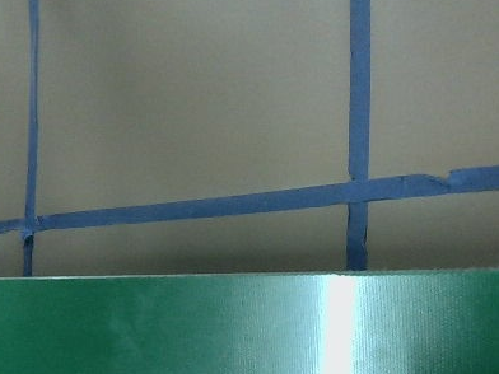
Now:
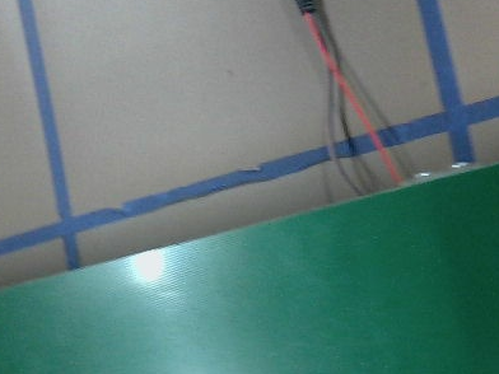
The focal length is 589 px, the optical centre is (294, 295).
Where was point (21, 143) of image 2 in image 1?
[316, 71]
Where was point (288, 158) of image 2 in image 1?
out of view
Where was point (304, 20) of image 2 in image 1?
out of view
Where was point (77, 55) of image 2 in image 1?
out of view
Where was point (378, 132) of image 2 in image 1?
out of view
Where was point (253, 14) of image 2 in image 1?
out of view
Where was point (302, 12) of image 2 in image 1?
out of view
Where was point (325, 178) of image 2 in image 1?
out of view
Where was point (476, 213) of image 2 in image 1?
out of view
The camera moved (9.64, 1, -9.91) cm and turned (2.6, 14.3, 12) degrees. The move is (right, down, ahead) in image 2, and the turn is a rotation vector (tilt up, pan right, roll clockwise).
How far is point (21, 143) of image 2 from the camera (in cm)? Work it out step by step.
Same point in image 1: (316, 71)
Lens distortion: small
Corrected for the turn = (316, 71) rotated by (-2.6, -14.3, -12) degrees = (123, 110)
Disparity in x = 123 - 21 = 102 px
Pixels from centre = 123 - 294 = -171 px
Depth = (focal length * move right - pixels from centre * move ahead) / disparity = (589 * 9.64 - (-171) * (-9.91)) / 102 = (5677.96 - 1694.61) / 102 = 3983.35 / 102 = 39.1 cm
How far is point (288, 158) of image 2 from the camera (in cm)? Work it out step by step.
Same point in image 1: out of view, so can't triangulate
Depth by eye: about 32.5 cm
